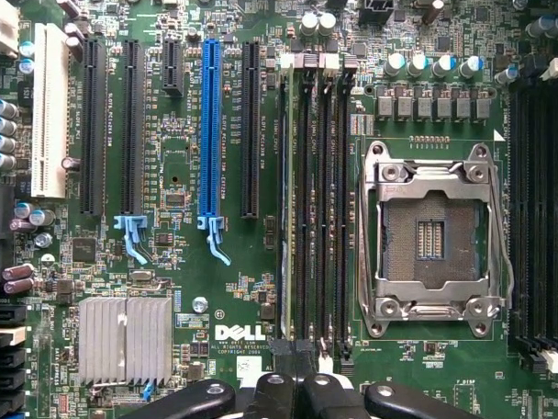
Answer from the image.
I want to know how far the spot at column 429, row 142 is from the camera. [centimeters] -> 19.6
Depth estimate for the spot at column 484, row 300, please. [centimeters] -> 19.0
Give me the depth of the spot at column 282, row 131. [centimeters] -> 19.3
Checking: how far is the spot at column 215, row 317 from my camera right now? [centimeters] -> 19.1
Tell me the distance from the viewpoint to the spot at column 242, row 27. [centimeters] -> 19.5
So how far is the spot at column 282, row 131 from the spot at column 534, row 50? [centimeters] -> 14.7
How far off is the spot at column 534, row 50 from whoever took this picture? [centimeters] -> 20.0
